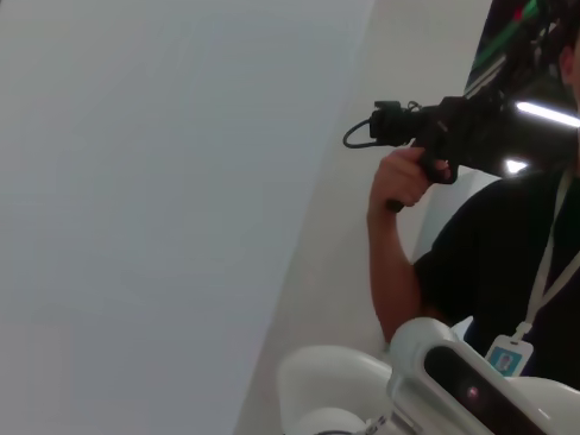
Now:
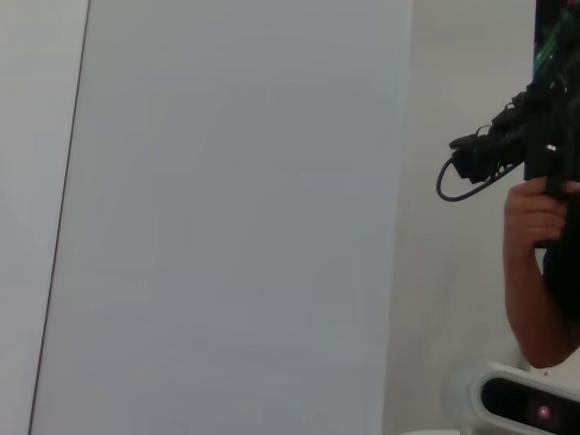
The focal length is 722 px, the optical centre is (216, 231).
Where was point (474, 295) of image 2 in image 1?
[358, 265]
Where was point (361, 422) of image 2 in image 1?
[231, 359]
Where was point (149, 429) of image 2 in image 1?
[12, 323]
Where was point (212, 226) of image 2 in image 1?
[127, 130]
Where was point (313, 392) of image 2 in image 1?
[190, 321]
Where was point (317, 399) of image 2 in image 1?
[193, 328]
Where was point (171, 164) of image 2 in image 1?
[98, 53]
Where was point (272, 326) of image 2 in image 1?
[166, 246]
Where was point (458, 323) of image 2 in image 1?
[336, 289]
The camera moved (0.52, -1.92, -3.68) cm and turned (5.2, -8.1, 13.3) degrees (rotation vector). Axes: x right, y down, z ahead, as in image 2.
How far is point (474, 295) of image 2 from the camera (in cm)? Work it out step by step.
Same point in image 1: (358, 265)
Lens distortion: small
Corrected for the turn = (358, 265) rotated by (-5.2, 8.1, -13.3) degrees = (480, 286)
Disparity in y = 286 - 295 = -9 px, too small to triangulate
Estimated depth ≈ 156.0 cm
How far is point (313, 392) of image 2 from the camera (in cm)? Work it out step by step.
Same point in image 1: (190, 321)
Lens distortion: small
Corrected for the turn = (190, 321) rotated by (-5.2, 8.1, -13.3) degrees = (322, 381)
Disparity in y = 381 - 392 = -11 px
Pixels from centre = 381 - 231 = 150 px
Depth = (focal length × move down - pixels from centre × move ahead) / disparity = (722 × (-1.92) - 150 × (-3.68)) / (-11) = (-1386.24 - (-552)) / (-11) = -834.24 / (-11) = 75.8 cm
